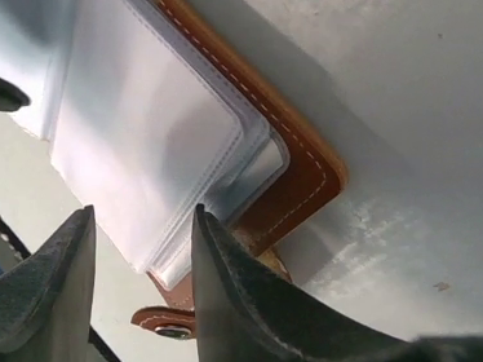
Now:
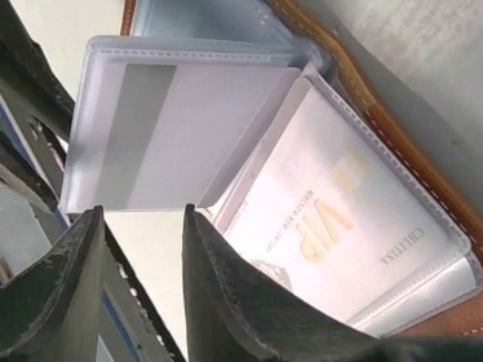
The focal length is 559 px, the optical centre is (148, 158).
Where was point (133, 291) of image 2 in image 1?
[4, 236]
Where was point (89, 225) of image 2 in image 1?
on the gripper
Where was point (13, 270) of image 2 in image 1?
out of view
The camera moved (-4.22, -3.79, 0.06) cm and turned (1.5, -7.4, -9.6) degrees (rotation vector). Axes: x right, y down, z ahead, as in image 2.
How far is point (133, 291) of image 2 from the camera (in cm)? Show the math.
In image 1: (4, 236)
Lens distortion: small
With the camera's turn undone = (4, 236) rotated by (-1.5, 7.4, 9.6) degrees = (66, 230)
Shift in x = 66 − 133 = -67 px
Pixels from centre = 66 − 148 = -82 px
Depth = (focal length × move right − pixels from centre × move ahead) / shift = (559 × (-4.22) − (-82) × 0.06) / (-67) = (-2358.98 − (-4.92)) / (-67) = -2354.06 / (-67) = 35.1 cm
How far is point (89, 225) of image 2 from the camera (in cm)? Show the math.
In image 1: it moves with the camera, so can't triangulate
Estimated depth ≈ 12.9 cm
